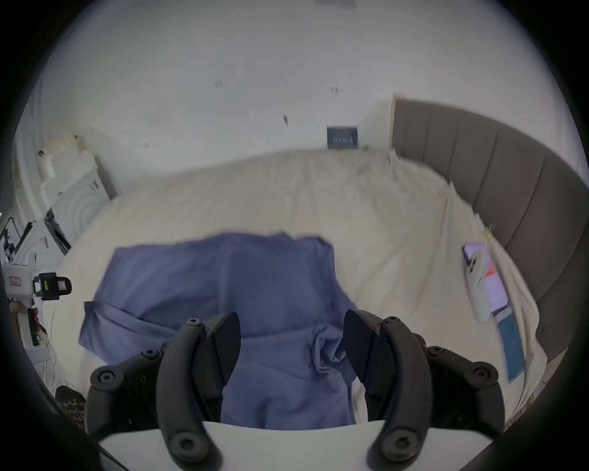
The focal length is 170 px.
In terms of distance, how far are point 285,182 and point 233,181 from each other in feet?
0.72

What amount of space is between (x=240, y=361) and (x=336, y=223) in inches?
12.49

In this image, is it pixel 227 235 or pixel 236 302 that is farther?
pixel 227 235

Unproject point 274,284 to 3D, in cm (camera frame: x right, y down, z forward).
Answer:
(-3.3, 7.6, 26.5)

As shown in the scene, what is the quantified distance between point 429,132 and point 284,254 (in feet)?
2.28

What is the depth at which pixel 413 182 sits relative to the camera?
47.4cm

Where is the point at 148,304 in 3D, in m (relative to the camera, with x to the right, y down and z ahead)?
(-0.289, 0.136, 0.248)

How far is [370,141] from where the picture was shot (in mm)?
875

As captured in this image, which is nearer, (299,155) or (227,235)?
(227,235)

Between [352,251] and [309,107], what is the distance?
2.789ft

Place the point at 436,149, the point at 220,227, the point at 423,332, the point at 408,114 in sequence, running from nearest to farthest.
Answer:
the point at 423,332, the point at 220,227, the point at 436,149, the point at 408,114

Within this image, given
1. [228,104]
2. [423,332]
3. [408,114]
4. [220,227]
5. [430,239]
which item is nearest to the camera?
[423,332]

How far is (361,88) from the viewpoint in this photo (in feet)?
2.20

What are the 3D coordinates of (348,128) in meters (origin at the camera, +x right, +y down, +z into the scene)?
(0.302, -0.609, 0.836)

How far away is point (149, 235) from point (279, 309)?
0.48m

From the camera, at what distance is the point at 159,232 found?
42.3 cm

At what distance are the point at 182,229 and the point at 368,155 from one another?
80.3cm

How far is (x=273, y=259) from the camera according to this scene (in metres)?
0.29

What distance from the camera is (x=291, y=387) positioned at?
0.531 feet

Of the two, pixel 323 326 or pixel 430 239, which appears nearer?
pixel 323 326

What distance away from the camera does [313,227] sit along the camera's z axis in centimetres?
37.6

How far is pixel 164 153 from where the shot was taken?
0.88 meters

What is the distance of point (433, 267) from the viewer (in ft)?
0.83
